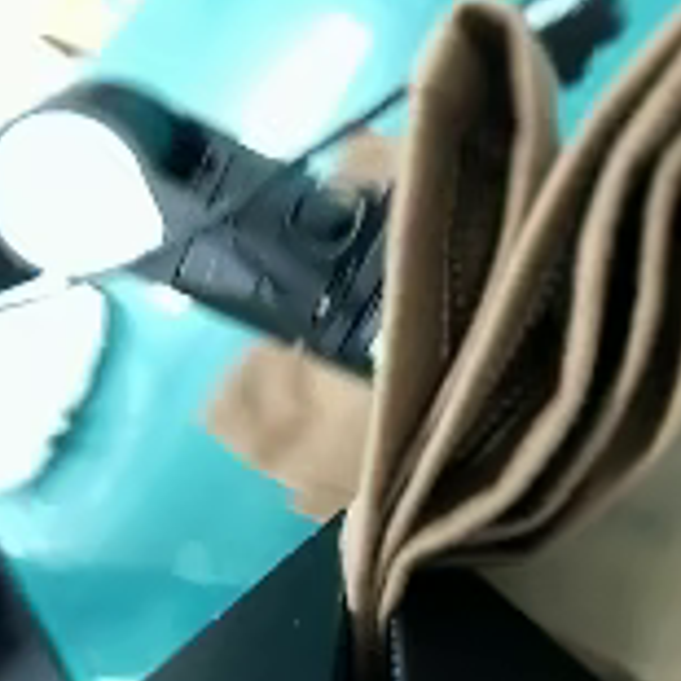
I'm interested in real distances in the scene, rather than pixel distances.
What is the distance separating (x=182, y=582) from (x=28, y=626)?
14.0 cm

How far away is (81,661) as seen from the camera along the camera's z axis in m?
0.616

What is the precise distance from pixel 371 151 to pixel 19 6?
406 millimetres

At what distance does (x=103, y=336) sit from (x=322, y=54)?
23.2cm

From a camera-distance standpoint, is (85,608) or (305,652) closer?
(305,652)

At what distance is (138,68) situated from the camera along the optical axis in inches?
28.09

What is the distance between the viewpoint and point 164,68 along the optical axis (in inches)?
27.42

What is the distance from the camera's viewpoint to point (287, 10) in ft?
2.083

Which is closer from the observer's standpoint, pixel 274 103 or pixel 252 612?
pixel 252 612

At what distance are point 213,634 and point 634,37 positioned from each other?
0.444m

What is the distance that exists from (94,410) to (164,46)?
0.256 meters

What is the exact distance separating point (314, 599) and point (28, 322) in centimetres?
61.3

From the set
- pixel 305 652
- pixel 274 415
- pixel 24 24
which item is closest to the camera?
pixel 305 652

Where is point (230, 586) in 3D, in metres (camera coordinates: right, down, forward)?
(-0.062, 0.139, 0.561)

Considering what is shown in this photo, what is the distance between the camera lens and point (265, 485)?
0.562m

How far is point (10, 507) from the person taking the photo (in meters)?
0.689

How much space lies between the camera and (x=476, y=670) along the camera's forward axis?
10.7cm

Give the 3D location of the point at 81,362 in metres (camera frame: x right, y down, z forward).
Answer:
(-0.172, 0.015, 0.666)

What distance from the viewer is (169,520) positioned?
600 millimetres

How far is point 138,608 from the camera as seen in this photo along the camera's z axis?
0.598m

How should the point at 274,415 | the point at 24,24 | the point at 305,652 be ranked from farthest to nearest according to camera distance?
1. the point at 24,24
2. the point at 274,415
3. the point at 305,652

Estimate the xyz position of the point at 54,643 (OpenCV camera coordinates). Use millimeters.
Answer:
(-183, 194, 634)

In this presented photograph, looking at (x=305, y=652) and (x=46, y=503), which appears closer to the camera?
(x=305, y=652)
